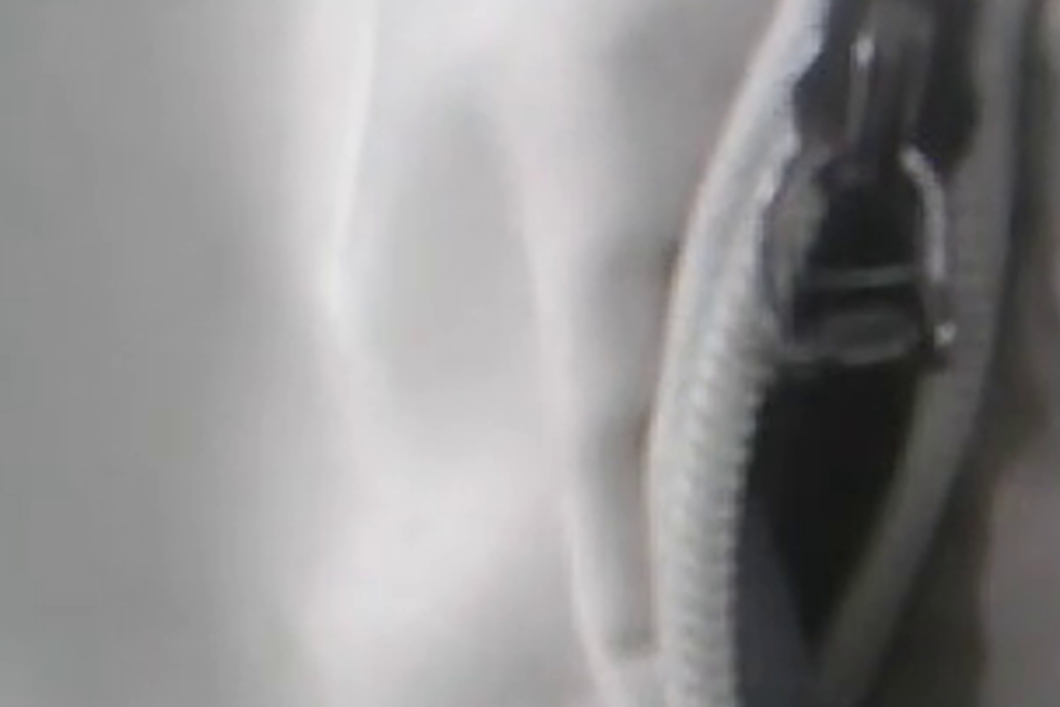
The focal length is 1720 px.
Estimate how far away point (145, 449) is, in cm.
15.8
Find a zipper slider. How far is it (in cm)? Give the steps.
Position in the image: (883, 92)
Opposite edges: (787, 169), (947, 182)
Span in pixels = √((947 − 787)² + (182 − 169)²) = 161 px
Physical span ≈ 1.0 cm
Distance from the camera = focal length × physical span / span in pixels = 1720 × 1.0 / 161 = 10.7 cm
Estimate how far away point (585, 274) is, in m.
0.122
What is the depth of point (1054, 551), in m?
0.115
